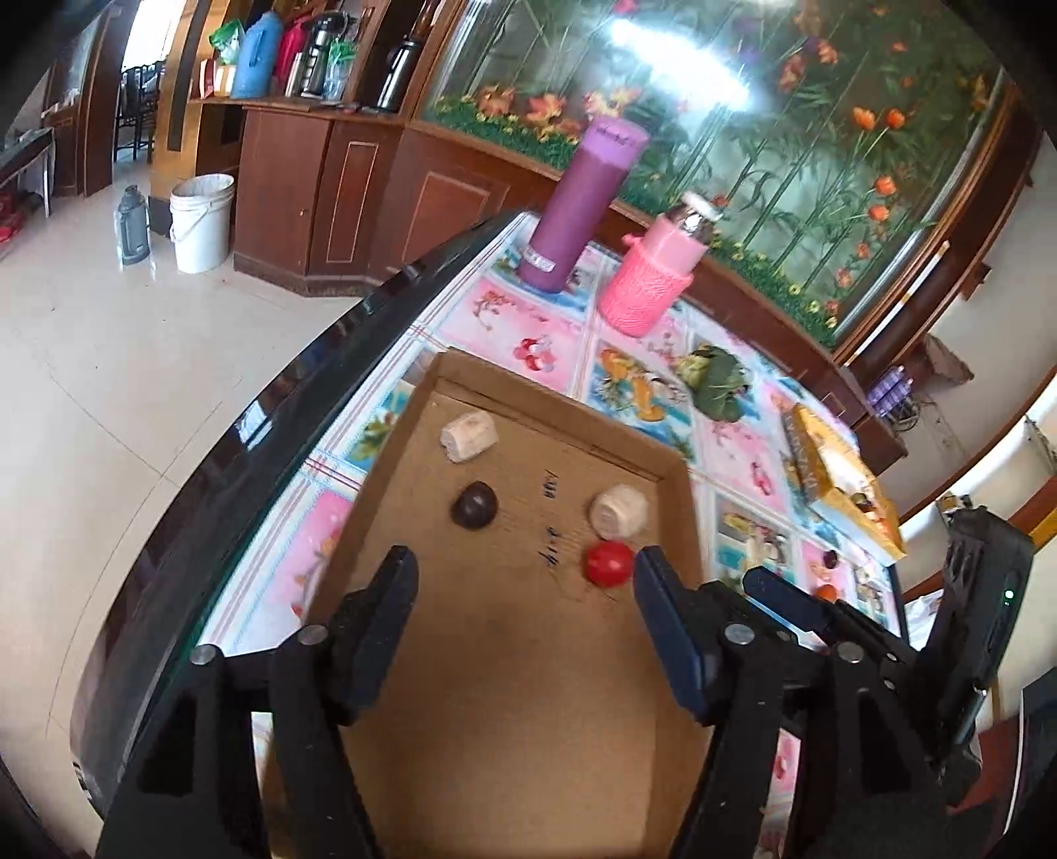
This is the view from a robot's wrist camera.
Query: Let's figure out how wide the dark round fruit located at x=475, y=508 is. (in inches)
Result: Around 0.9in
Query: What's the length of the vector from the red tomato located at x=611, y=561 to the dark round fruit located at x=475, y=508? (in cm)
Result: Around 8.6cm
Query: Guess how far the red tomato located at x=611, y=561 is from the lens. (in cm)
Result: Around 23.0cm
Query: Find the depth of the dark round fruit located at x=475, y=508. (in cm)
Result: Around 22.8cm
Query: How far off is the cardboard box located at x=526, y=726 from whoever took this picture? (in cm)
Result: Around 17.3cm
